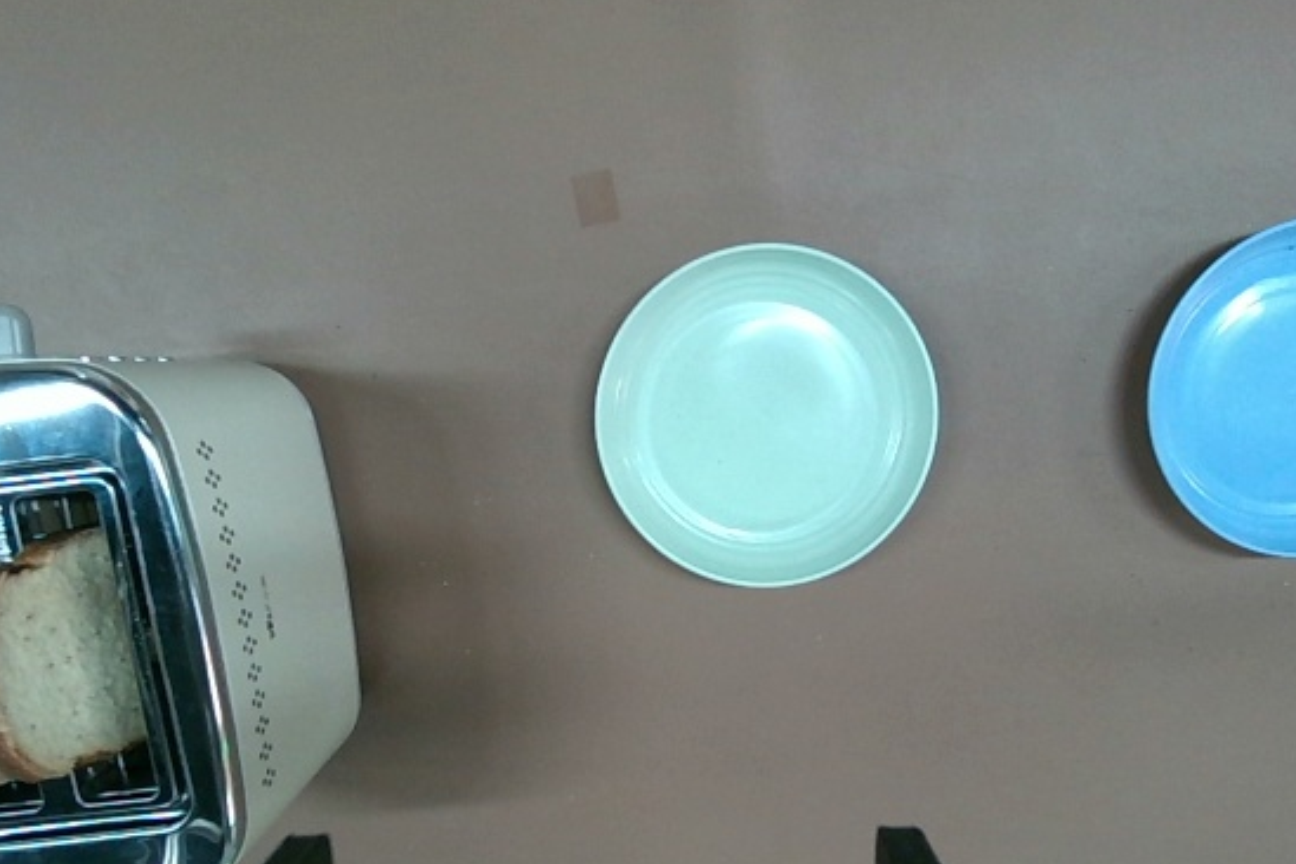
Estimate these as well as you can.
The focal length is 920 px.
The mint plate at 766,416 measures 20.1 centimetres across.
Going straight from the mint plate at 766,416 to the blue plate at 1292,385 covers 31.5 centimetres.
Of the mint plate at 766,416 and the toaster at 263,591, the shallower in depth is the toaster.
